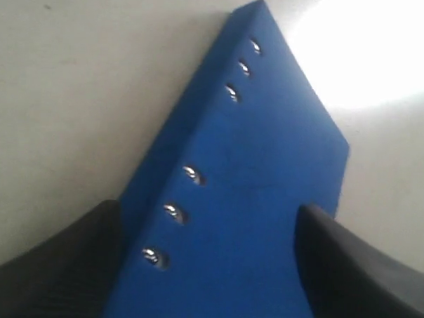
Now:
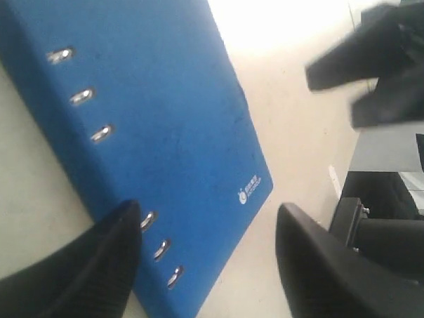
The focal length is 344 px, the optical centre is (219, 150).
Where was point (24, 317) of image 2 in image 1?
on the gripper
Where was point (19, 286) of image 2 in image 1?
on the gripper
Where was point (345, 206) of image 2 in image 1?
out of view
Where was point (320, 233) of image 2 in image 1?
on the gripper
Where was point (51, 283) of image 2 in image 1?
on the gripper
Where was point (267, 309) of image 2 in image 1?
out of view
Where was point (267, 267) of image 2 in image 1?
out of view
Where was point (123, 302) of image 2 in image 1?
on the gripper
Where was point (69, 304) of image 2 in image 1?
on the gripper
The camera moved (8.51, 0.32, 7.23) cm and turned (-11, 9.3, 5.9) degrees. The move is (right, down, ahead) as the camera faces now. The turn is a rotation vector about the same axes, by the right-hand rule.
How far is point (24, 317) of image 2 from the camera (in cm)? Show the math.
Same point in image 1: it moves with the camera, so can't triangulate
Depth ~ 5.1 cm
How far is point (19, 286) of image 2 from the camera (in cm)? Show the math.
Same point in image 1: it moves with the camera, so can't triangulate
Depth ~ 6.4 cm
